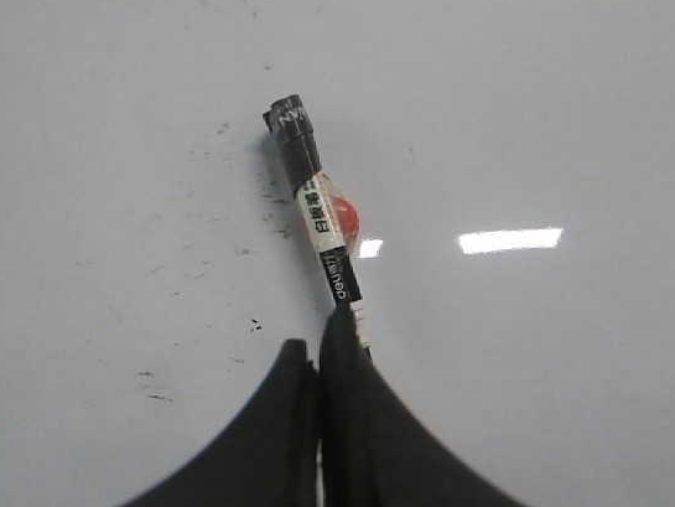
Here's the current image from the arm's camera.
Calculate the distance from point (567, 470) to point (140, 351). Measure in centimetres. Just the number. 22.7
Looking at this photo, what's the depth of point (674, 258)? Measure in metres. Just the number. 0.328
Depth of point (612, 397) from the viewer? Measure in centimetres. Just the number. 31.9
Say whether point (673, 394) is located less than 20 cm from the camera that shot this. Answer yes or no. no
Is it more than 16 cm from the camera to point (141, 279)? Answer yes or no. yes
